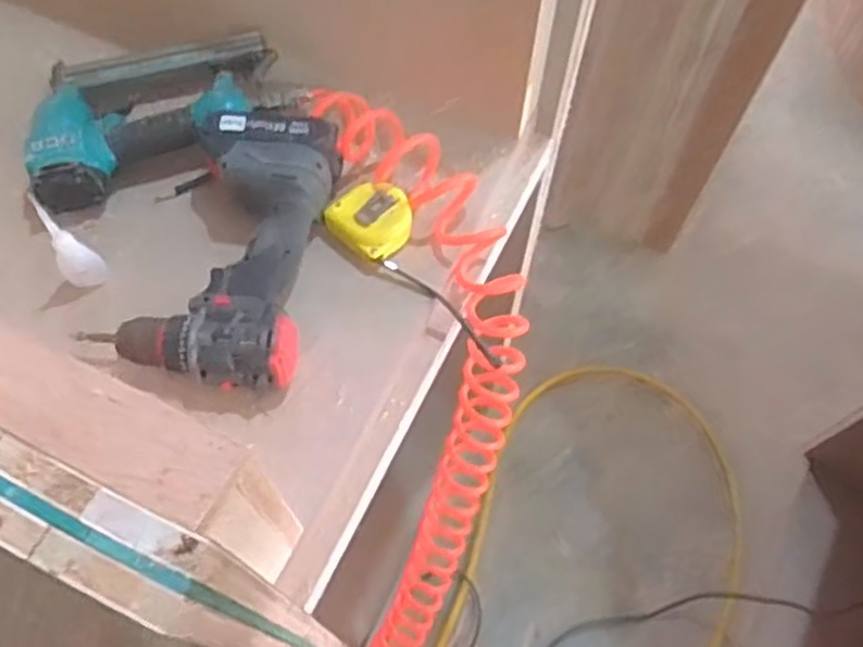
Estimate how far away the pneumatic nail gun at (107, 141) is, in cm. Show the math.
Edges: (24, 145), (282, 103)
Real span ≈ 24.0 cm
Span in pixels = √((282 - 24)² + (145 - 103)²) = 261 px
Focal length ≈ 760 px
Depth = focal length × real span / span in pixels = 760 × 24.0 / 261 = 69.9 cm
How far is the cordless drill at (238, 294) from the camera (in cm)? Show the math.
Edges: (284, 111), (205, 383)
Real span ≈ 22.8 cm
Span in pixels = √((284 - 205)² + (383 - 111)²) = 283 px
Depth = focal length × real span / span in pixels = 760 × 22.8 / 283 = 61.2 cm
